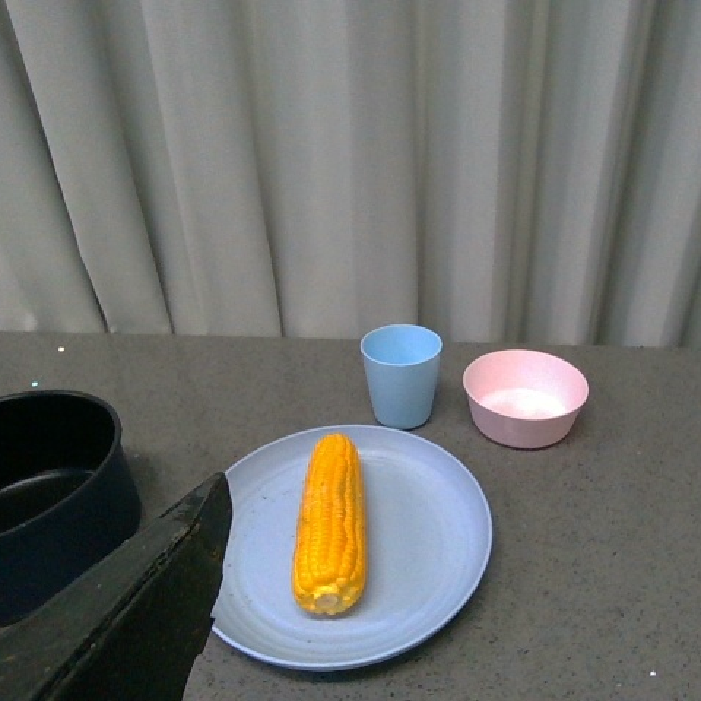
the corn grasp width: 4.6 cm.
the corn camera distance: 36.8 cm.
